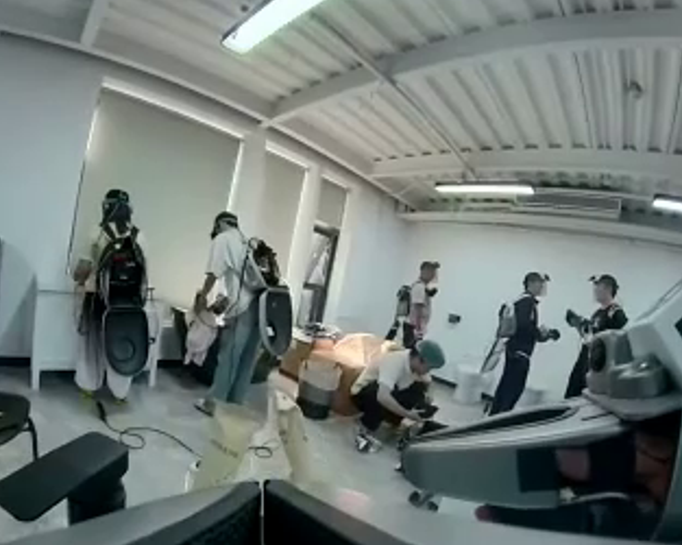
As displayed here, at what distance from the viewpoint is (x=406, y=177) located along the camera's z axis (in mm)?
4899

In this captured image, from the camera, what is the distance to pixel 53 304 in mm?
1644

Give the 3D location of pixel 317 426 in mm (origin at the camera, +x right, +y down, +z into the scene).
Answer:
(-146, 1171, 2352)

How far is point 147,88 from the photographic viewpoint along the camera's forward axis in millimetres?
2491

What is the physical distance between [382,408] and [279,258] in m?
2.22

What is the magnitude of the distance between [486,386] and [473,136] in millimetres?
3052

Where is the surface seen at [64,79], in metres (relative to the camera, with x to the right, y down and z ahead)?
(-2.069, -1.687, 1.907)

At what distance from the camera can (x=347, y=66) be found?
2593 mm

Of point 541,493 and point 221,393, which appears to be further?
point 221,393

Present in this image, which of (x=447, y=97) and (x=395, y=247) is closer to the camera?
(x=447, y=97)

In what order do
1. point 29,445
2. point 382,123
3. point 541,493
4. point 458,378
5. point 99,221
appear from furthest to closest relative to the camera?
point 458,378
point 382,123
point 99,221
point 29,445
point 541,493

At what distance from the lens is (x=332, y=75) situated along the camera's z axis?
2.73 m

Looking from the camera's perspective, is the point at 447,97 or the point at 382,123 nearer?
the point at 447,97

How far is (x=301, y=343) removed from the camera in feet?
10.99

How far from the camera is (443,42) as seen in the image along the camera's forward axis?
2.13m

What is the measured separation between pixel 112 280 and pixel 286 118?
91.46 inches

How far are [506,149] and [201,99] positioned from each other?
3120 mm

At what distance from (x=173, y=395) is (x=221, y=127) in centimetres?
267.6

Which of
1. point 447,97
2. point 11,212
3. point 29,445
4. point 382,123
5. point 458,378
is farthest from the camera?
point 458,378

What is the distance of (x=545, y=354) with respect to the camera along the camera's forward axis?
407.5 cm

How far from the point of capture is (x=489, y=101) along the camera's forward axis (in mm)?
2750

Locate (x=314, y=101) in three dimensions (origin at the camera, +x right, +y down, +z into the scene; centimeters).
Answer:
(-17.8, -153.5, 286.7)

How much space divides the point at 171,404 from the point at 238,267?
1.14 meters
